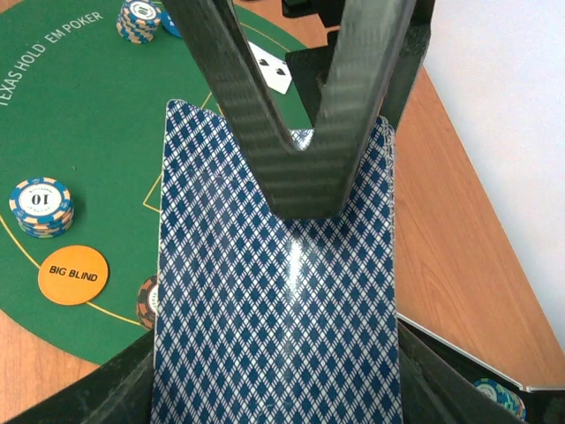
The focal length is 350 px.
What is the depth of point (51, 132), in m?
0.32
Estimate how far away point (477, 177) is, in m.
0.57
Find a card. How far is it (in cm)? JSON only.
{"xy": [274, 68], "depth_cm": 47.5}
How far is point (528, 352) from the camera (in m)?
0.45
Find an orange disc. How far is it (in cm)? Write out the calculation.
Pixel: (73, 273)
Edges: (73, 246), (73, 304)
Size in pixels = 304 − 246 = 58 px
True size ≈ 4.8 cm
Distance from the camera = focal length × true size ÷ size in pixels = 350 × 4.8 ÷ 58 = 29.0 cm
